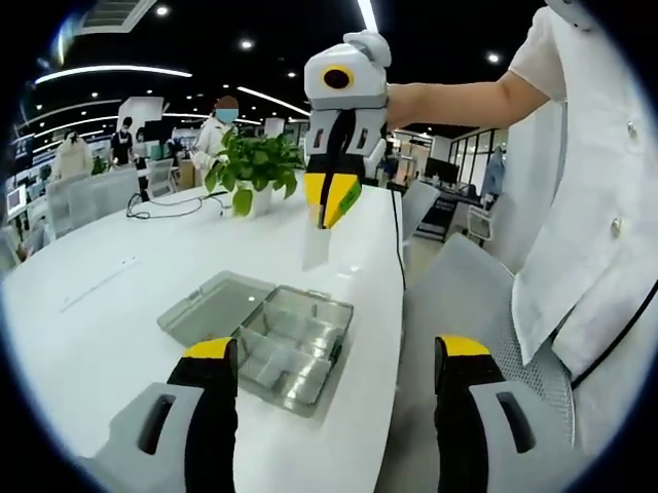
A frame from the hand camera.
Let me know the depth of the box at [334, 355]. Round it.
About 21 centimeters.
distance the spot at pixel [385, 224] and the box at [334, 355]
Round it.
Looks like 65 centimeters.
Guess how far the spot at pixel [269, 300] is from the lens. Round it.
It's 29 centimeters away.
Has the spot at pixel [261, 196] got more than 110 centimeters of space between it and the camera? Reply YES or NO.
NO
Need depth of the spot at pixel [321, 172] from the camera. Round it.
Roughly 18 centimeters from the viewpoint.
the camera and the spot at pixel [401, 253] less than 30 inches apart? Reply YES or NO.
YES
